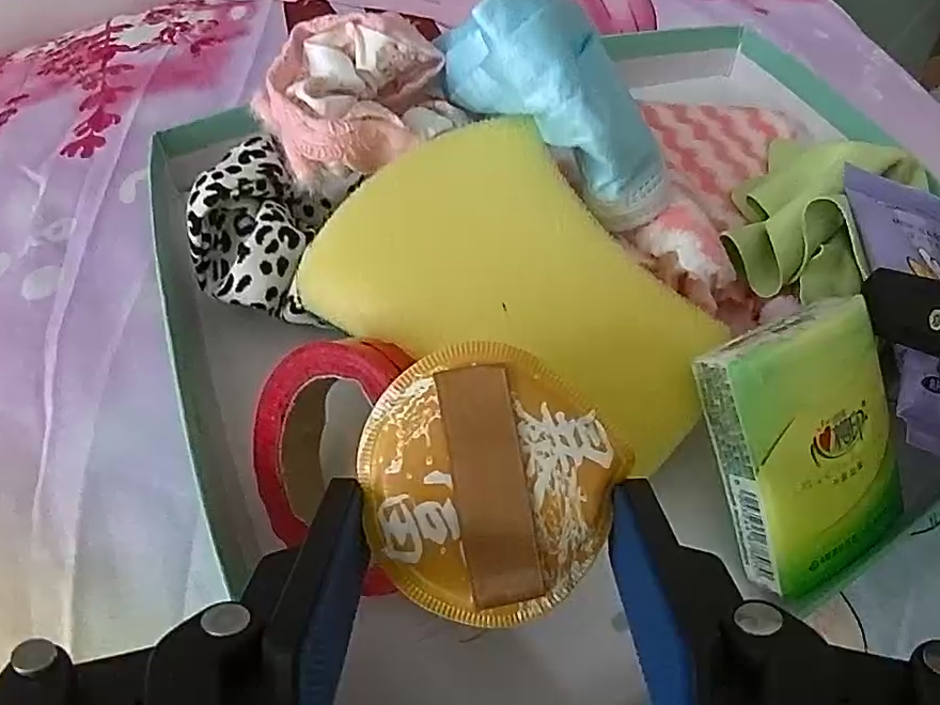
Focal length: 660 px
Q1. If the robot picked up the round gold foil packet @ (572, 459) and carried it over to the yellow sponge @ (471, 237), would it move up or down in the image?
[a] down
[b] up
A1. b

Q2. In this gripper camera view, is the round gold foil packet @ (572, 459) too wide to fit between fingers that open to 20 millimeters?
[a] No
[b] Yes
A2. b

